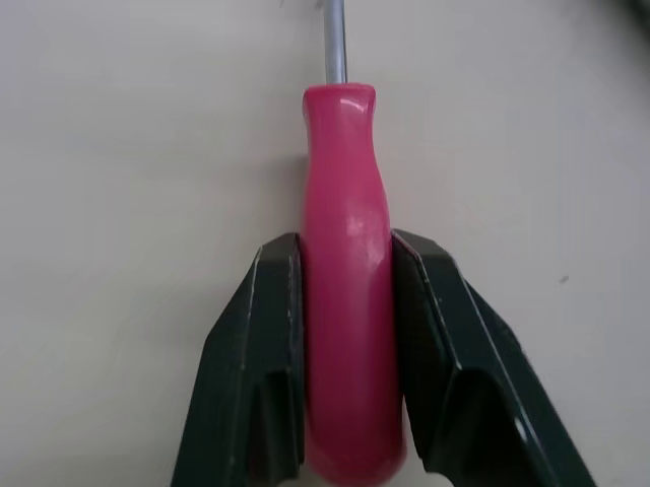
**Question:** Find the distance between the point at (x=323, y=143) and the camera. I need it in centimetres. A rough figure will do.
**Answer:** 10

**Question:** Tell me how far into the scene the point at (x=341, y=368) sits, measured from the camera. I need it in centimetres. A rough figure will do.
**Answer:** 7

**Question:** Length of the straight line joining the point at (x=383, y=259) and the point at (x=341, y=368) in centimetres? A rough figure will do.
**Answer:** 2

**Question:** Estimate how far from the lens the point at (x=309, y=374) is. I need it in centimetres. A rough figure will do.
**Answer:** 7

